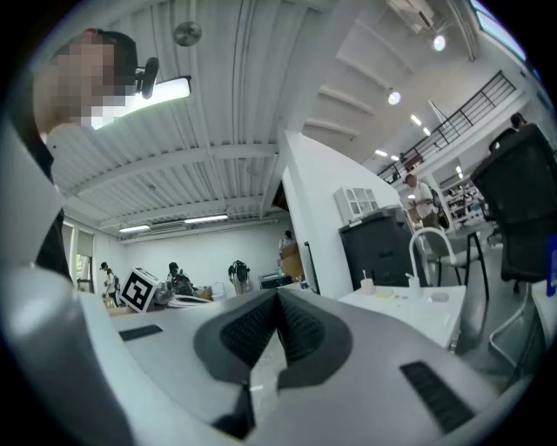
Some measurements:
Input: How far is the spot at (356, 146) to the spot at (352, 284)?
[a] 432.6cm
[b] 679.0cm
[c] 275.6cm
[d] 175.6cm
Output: b
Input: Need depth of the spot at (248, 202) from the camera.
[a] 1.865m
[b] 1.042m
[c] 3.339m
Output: c
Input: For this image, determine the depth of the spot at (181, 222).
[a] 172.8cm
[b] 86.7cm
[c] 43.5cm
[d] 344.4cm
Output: d
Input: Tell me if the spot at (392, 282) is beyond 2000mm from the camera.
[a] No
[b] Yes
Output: a
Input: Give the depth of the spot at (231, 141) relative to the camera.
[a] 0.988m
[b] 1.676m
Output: b
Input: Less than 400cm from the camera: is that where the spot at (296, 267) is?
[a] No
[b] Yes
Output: b
